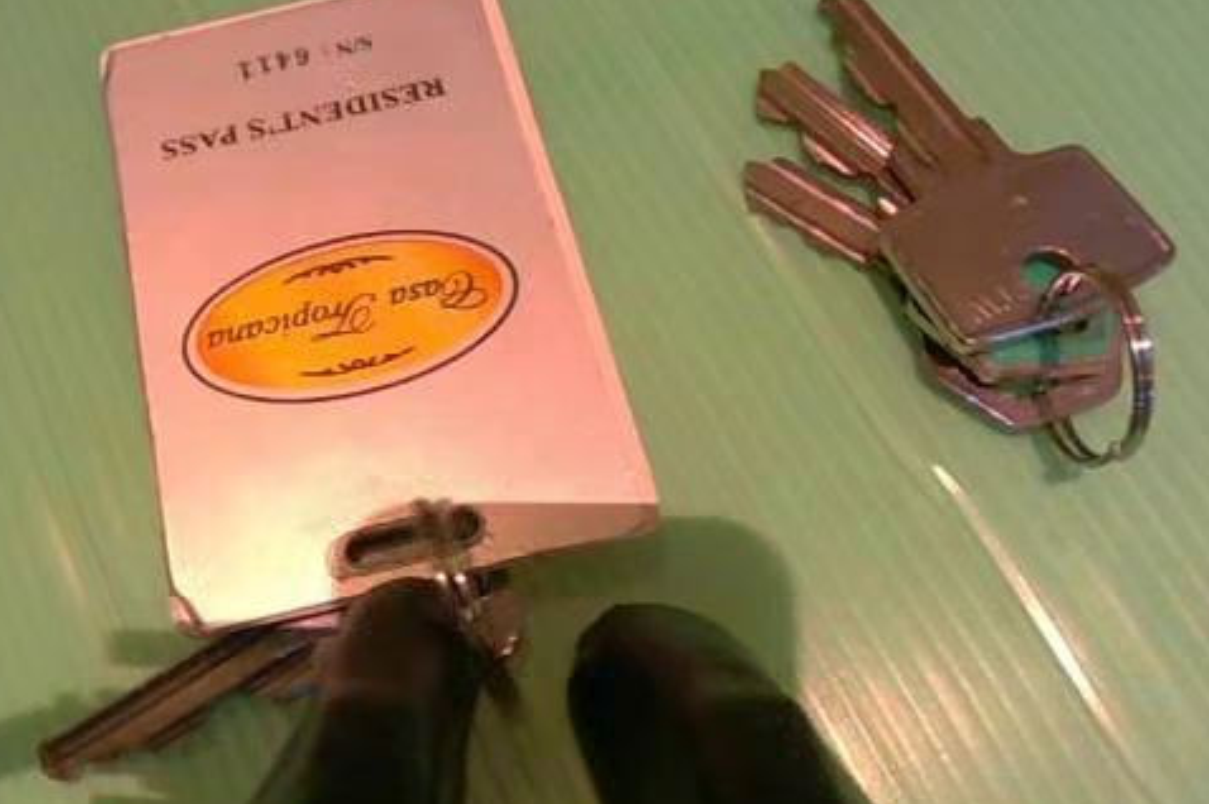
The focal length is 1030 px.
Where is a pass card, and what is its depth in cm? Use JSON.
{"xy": [365, 302], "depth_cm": 11.8}
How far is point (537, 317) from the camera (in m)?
0.12
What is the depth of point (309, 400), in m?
0.12
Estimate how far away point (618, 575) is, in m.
0.12
